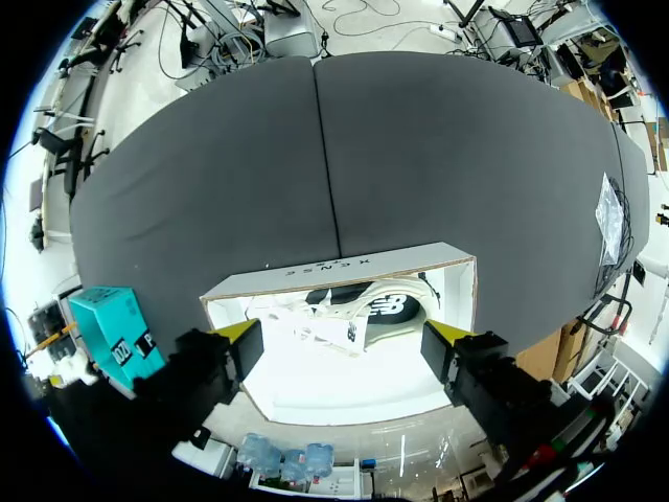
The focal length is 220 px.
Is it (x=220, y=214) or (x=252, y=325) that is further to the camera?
(x=220, y=214)

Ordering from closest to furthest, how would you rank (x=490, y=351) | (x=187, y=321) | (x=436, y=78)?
1. (x=490, y=351)
2. (x=436, y=78)
3. (x=187, y=321)

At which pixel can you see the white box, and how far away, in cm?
(335, 272), 29.0 cm

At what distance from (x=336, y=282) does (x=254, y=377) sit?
0.898ft

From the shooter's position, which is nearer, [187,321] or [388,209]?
[388,209]

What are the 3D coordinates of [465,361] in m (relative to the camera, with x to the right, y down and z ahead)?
(0.043, 0.039, 0.059)

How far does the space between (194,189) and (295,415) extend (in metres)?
0.479

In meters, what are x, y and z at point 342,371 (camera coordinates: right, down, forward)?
(0.006, 0.239, 0.372)

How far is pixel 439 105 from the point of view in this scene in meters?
0.291

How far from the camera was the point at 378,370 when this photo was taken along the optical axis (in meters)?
0.367

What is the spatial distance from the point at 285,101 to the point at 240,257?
27.8cm

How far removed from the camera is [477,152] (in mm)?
303

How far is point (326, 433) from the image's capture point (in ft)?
1.059

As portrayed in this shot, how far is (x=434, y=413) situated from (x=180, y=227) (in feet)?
2.118

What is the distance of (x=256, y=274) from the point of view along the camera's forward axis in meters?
0.341

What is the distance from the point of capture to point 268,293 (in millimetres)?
258

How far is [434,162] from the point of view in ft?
1.026

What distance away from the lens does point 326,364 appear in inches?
14.66
